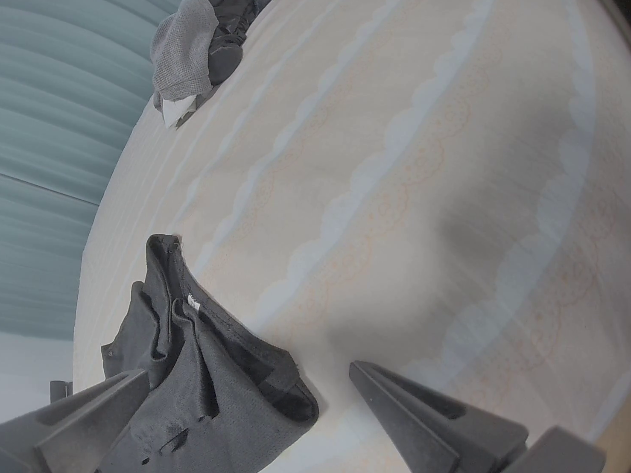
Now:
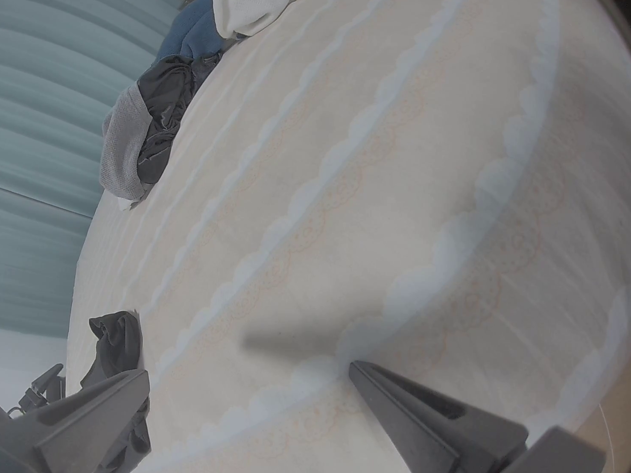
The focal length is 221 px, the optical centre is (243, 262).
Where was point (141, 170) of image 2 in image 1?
[211, 62]
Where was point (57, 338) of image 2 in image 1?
[60, 340]
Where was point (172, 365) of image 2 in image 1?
[390, 176]
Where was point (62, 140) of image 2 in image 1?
[67, 121]
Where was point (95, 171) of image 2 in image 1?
[102, 154]
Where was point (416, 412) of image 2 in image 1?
on the gripper
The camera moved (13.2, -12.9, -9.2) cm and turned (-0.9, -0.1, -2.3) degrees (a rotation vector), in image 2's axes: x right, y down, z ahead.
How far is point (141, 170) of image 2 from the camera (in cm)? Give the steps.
In image 1: (211, 62)
Lens distortion: too large to triangulate
Depth ≈ 32.0 cm
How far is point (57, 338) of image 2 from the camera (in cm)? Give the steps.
In image 1: (60, 340)
Lens distortion: too large to triangulate
Depth ≈ 199.0 cm
